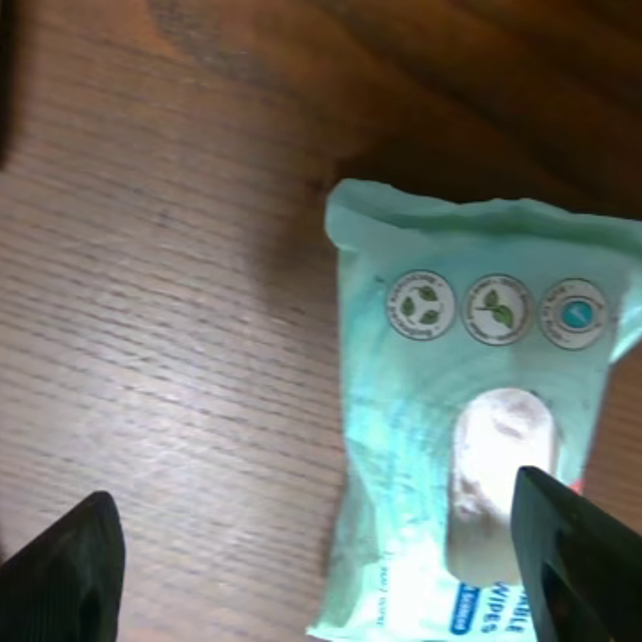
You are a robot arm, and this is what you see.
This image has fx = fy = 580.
[INFO] the pale green wipes pack at (484, 411) offset left or right of the gripper: right by 0.037 metres
[INFO] the pale green wipes pack at (484, 411) forward distance from tips along the approach axis: 0.026 metres
[INFO] required vertical end effector shift to the pale green wipes pack at (484, 411), wrist frame: up by 0.006 metres
